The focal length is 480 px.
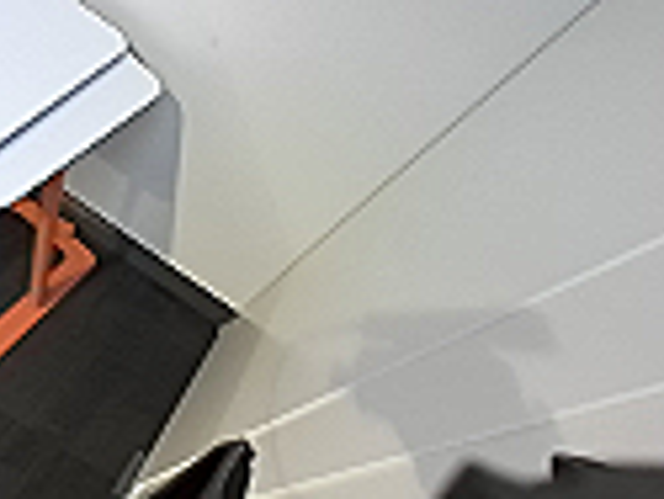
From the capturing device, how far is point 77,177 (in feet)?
3.854

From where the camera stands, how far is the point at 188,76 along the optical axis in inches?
35.18

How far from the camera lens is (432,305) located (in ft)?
1.652

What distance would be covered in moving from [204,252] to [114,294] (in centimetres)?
28.0

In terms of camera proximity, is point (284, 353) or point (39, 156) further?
point (284, 353)

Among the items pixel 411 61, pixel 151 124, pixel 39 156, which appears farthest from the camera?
pixel 151 124

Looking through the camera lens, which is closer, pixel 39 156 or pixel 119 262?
pixel 39 156

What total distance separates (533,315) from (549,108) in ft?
1.018

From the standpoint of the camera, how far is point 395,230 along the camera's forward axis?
733mm

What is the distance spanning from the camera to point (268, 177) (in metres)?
1.000

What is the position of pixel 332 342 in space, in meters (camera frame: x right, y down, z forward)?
(0.000, 0.125, 0.636)

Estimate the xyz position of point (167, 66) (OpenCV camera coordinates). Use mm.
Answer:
(-312, -346, 893)

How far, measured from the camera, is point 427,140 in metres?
0.837

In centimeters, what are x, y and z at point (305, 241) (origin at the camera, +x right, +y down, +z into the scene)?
(-6.1, -1.8, 108.0)

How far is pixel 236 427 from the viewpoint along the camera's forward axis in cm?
73.3

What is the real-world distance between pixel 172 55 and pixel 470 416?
811 mm

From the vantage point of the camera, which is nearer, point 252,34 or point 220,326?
point 252,34

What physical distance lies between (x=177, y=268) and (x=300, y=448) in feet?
2.861

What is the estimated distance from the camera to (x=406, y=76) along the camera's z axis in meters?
0.780

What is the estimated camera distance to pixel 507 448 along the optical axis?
326mm

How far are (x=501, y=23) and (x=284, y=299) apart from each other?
62.1 cm

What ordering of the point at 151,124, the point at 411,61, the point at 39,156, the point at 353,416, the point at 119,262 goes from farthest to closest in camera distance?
the point at 119,262
the point at 151,124
the point at 411,61
the point at 39,156
the point at 353,416

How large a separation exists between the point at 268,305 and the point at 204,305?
33.6 centimetres
